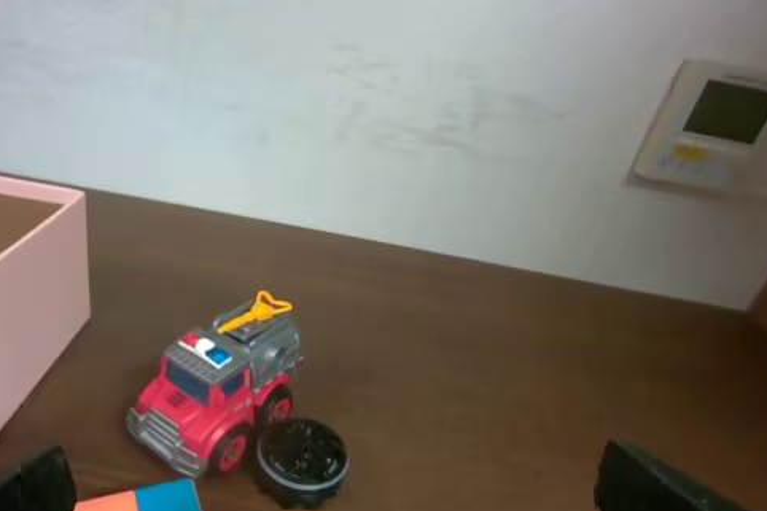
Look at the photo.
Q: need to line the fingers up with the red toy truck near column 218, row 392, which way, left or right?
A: I'd say left.
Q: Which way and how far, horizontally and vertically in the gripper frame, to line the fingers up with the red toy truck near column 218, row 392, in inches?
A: Move 2 in left and 4 in down.
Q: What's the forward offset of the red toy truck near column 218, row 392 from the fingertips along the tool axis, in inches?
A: 6 in along the approach axis.
